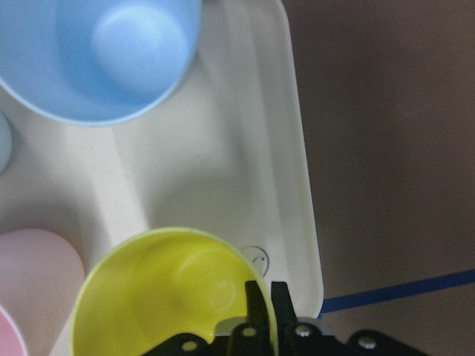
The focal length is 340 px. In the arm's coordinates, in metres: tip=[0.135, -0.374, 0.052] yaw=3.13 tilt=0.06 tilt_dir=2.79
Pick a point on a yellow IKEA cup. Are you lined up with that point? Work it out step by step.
Yellow IKEA cup: at (172, 281)
Spot straight below the gripper: (255, 259)
Offset right in the picture ≈ -0.049 m
Offset up in the picture ≈ -0.006 m
Picture right, in the arm's axes = (cos(yaw), sin(yaw)) = (cos(3.13), sin(3.13)) = (-1.000, 0.012)
Picture up, in the arm's axes = (-sin(yaw), cos(yaw)) = (-0.012, -1.000)
Move = offset right × picture right + offset up × picture up = -0.049 × (-1.000, 0.012) + (-0.006) × (-0.012, -1.000) = (0.049, 0.005) m
Target = tip + move = (0.135, -0.374) + (0.049, 0.005) = (0.184, -0.369) m
Distance to move = √(0.049² + 0.005²) = 0.049 m
Lined up (within 0.02 m)? 0.049 ≥ 0.02, so no
